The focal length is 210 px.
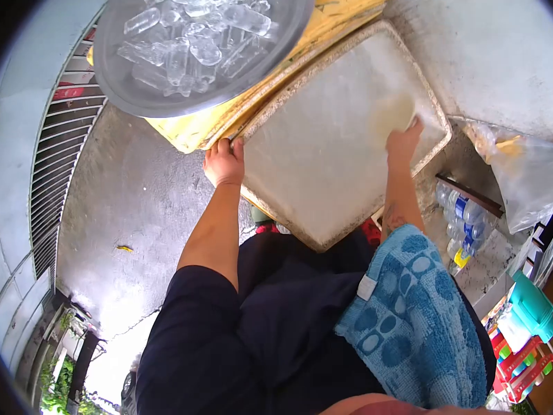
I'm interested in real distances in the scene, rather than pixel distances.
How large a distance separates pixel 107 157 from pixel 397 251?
125.1 cm

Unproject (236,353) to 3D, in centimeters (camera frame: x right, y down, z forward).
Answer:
(-4.1, 13.7, 16.4)

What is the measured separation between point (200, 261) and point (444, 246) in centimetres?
160.1

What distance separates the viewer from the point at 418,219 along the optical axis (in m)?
0.330

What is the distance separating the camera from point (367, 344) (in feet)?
0.534

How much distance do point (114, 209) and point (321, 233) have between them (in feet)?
3.767

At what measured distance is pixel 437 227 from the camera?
43.03 inches

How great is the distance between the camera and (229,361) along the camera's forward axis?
0.151 m

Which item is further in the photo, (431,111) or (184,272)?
(431,111)

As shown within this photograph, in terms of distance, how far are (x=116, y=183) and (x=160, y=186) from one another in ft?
0.974

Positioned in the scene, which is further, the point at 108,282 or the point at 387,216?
the point at 108,282

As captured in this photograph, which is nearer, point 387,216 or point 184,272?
point 184,272

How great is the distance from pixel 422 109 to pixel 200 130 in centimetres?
60.2

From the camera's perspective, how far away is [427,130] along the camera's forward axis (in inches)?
18.72

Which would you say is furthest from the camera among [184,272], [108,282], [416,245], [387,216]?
[108,282]

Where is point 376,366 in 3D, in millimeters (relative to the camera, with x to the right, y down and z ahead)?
(87, 146, 136)

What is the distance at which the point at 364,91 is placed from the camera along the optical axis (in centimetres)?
55.9

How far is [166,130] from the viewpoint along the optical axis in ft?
1.098

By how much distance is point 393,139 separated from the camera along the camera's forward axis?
0.363 m

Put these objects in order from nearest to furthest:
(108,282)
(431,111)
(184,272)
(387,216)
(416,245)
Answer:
(416,245) < (184,272) < (387,216) < (431,111) < (108,282)

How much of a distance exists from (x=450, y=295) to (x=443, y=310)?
0.061 feet

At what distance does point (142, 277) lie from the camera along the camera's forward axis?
4.306 feet

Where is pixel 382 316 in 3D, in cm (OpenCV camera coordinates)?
(10.5, 11.1, 17.5)
